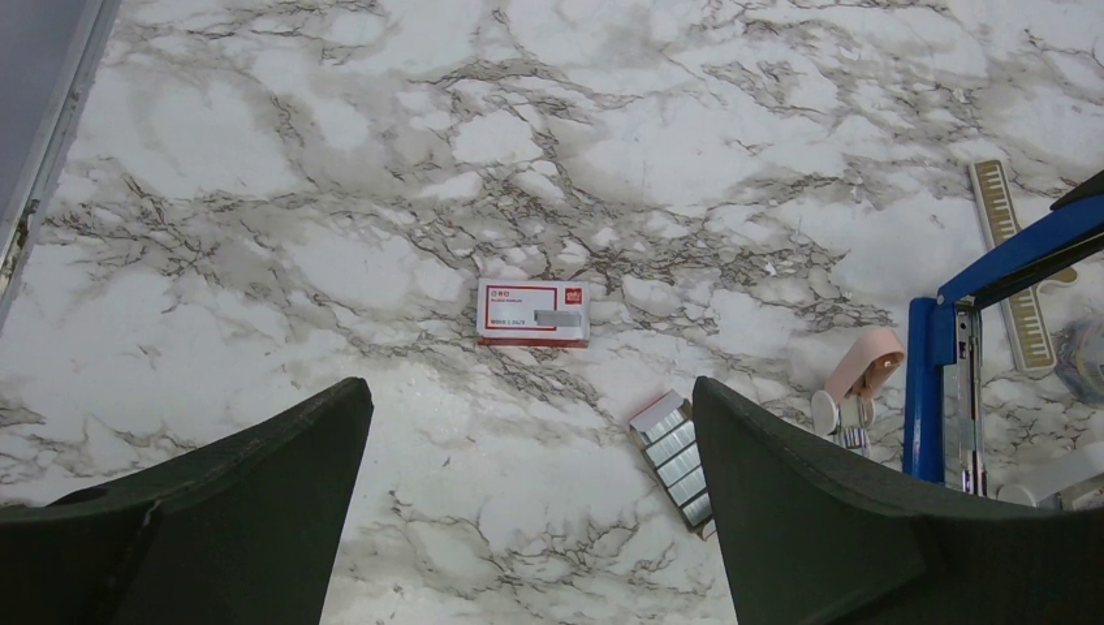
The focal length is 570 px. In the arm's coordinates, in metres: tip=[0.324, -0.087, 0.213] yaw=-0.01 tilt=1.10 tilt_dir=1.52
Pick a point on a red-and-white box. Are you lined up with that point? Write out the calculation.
Red-and-white box: at (530, 311)
Going straight down, the gripper lands at: (515, 423)
Offset right in the image ≈ 0.008 m
Offset up in the image ≈ 0.065 m
Image right, in the arm's axes = (cos(yaw), sin(yaw)) = (cos(-0.01), sin(-0.01)) = (1.000, -0.010)
Image up, in the arm's axes = (-sin(yaw), cos(yaw)) = (0.010, 1.000)
Move = offset right * image right + offset up * image up = 0.008 * (1.000, -0.010) + 0.065 * (0.010, 1.000) = (0.009, 0.065) m
Goal = tip + move = (0.324, -0.087) + (0.009, 0.065) = (0.333, -0.022) m
Distance to move = sqrt(0.009^2 + 0.065^2) = 0.066 m
Lined up (within 0.02 m)? 0.066 >= 0.02, so no
